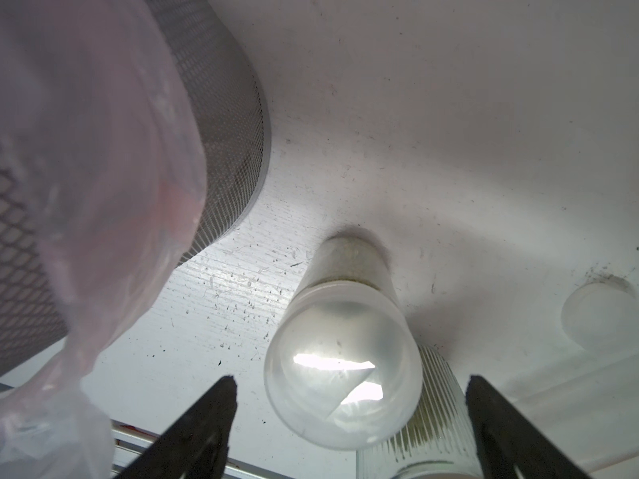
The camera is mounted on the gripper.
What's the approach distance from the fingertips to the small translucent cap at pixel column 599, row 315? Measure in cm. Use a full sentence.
Along the tool axis, the small translucent cap at pixel column 599, row 315 sits beyond the tool tip by 12.3 centimetres.
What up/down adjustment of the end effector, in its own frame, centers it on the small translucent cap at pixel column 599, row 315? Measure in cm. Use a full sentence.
For the arm to point straight at the small translucent cap at pixel column 599, row 315, its up/down shift in gripper coordinates is 7.7 centimetres down.
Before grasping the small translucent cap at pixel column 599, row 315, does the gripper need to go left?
no
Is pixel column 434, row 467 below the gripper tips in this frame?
Yes.
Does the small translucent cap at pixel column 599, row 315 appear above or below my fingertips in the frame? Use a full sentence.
In the frame, the small translucent cap at pixel column 599, row 315 is above the fingertips.
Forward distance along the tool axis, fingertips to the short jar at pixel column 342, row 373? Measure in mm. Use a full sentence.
Along the gripper's pointing direction, the short jar at pixel column 342, row 373 lies ahead of the fingertips by 10 millimetres.
